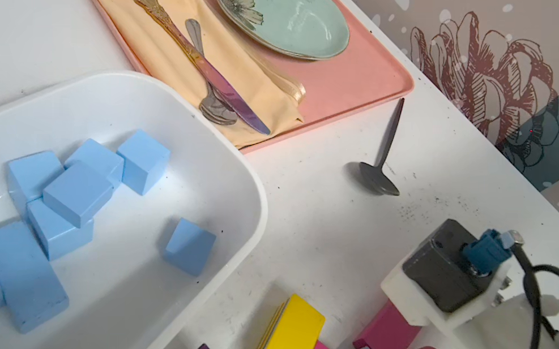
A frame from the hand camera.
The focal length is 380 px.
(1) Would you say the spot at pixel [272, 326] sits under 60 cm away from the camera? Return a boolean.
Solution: True
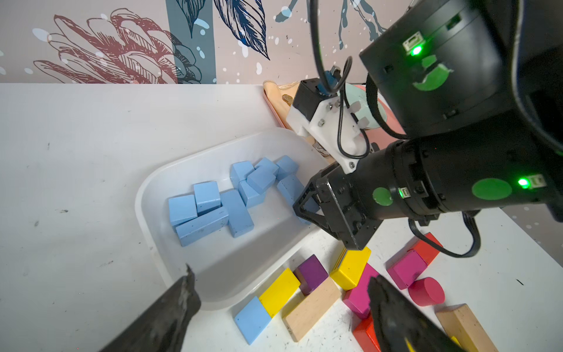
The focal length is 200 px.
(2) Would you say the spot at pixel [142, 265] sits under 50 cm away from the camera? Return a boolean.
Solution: True
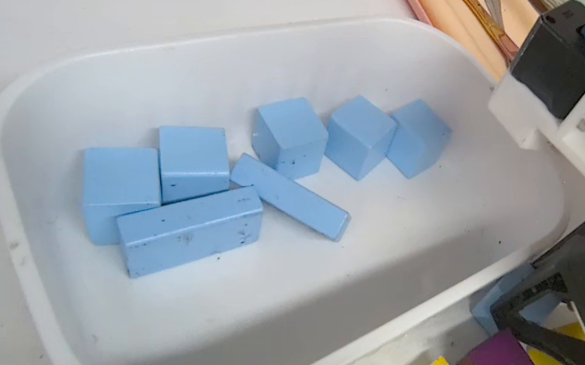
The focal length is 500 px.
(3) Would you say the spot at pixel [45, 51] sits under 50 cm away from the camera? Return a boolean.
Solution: True
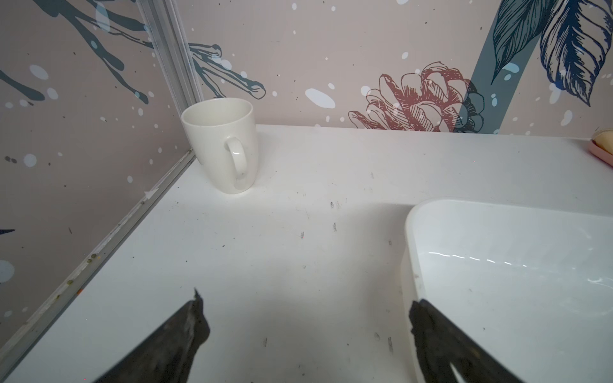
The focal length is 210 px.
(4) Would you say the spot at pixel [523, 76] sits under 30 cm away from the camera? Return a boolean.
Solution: False
